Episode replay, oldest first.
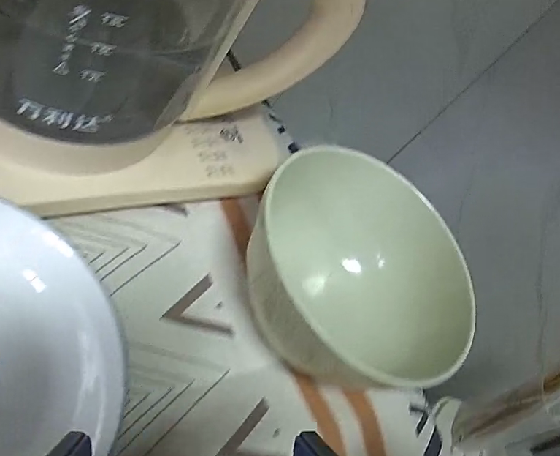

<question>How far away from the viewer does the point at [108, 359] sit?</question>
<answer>23.3 cm</answer>
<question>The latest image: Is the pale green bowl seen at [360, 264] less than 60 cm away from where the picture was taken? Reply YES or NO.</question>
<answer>YES</answer>
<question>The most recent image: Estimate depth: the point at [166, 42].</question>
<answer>22.5 cm</answer>
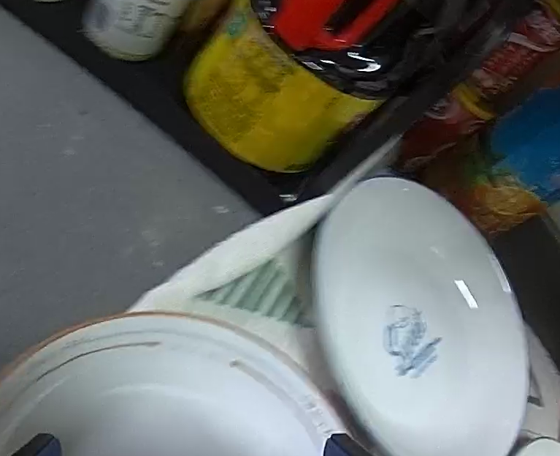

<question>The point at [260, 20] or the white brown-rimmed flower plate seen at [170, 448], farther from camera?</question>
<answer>the point at [260, 20]</answer>
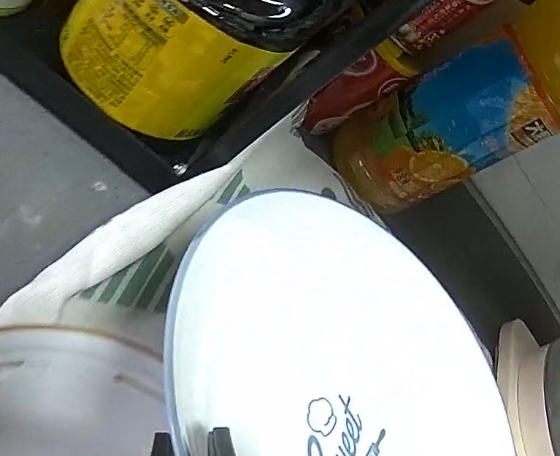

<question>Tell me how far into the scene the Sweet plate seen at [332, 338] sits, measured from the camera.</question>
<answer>21.1 cm</answer>
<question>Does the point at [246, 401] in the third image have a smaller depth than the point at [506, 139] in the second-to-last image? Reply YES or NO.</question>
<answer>YES</answer>
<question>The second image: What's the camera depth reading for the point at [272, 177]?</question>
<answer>31.3 cm</answer>
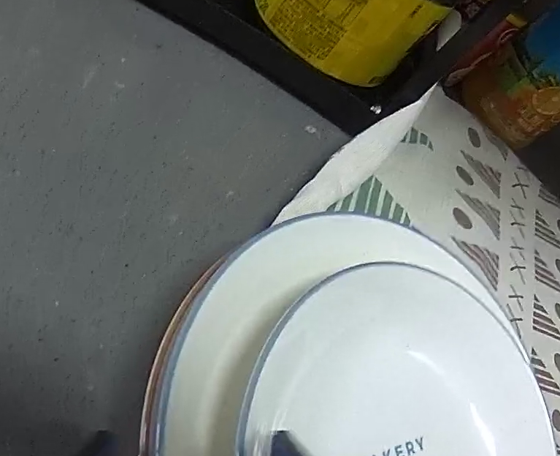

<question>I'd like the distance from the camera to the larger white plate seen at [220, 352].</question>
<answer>16.5 cm</answer>
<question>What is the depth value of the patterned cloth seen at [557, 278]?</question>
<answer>39.3 cm</answer>
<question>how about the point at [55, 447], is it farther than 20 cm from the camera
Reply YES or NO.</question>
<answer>NO</answer>
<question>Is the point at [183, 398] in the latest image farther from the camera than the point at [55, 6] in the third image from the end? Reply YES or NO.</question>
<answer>NO</answer>
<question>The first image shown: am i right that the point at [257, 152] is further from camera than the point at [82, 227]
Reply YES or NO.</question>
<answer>YES</answer>
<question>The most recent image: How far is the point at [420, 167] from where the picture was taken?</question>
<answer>34.7 cm</answer>
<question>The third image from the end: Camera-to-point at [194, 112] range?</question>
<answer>30.8 cm</answer>
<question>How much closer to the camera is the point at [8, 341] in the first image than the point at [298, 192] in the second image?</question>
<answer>7.6 cm</answer>
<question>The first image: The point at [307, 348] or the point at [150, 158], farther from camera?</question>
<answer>the point at [150, 158]</answer>
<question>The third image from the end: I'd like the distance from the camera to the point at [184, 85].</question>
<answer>31.6 cm</answer>
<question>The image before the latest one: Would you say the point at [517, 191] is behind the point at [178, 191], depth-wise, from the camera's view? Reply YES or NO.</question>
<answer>YES</answer>
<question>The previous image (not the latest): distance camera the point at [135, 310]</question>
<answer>23.6 cm</answer>
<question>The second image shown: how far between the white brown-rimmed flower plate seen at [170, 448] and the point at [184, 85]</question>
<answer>20.6 cm</answer>
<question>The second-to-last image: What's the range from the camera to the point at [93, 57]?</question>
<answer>22.7 cm</answer>
